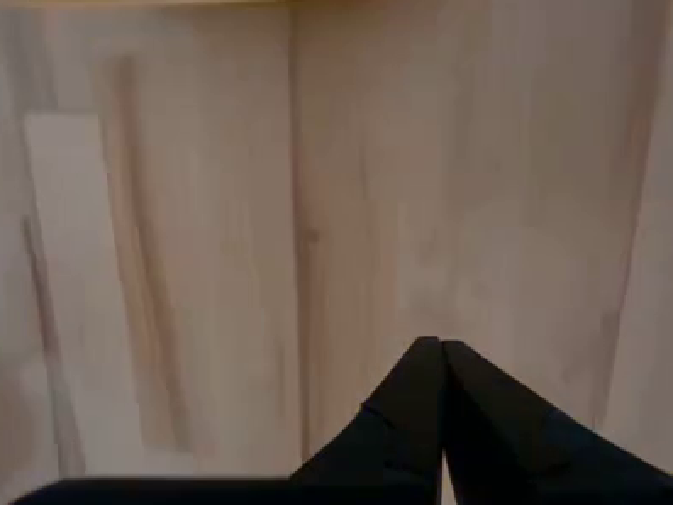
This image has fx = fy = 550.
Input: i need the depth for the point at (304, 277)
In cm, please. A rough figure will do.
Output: 25
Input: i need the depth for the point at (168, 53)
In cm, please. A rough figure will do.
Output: 24
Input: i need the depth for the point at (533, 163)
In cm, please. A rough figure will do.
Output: 20
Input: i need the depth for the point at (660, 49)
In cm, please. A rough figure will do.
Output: 18
